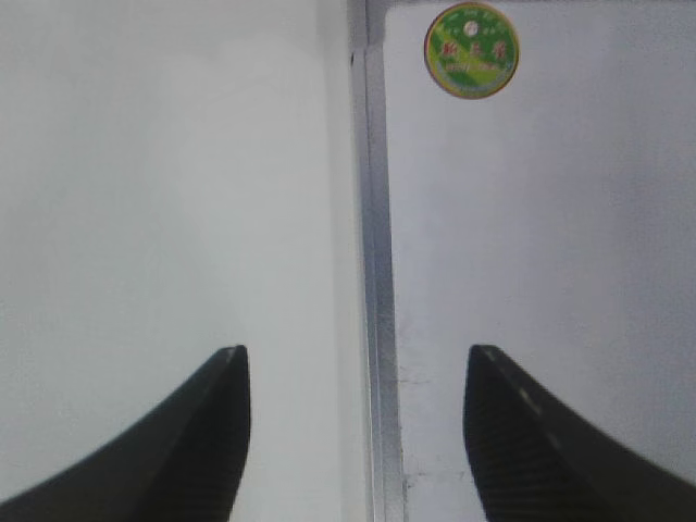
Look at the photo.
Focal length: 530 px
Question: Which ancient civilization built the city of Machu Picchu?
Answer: The Inca

Question: Relative to my fingertips, how far to the side is the point at column 163, row 216?
Answer: Left: 10.5 cm

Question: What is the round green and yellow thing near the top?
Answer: A round sticker or label

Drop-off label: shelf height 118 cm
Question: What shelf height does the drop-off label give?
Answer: The label gives a shelf height of 118 cm.

Question: Approach-axis distance from fingertips to the point at column 163, row 216, please.
Answer: 17.8 cm

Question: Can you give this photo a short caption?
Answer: Gripper above pale flat surfaces

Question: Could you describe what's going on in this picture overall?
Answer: Two dark gripper fingers reach in from the bottom corners over plain, pale surfaces. A grey strip runs from top to bottom near the middle, and a round green and yellow label with a red edge sits near the top. The gripper doesn't appear to be holding anything.

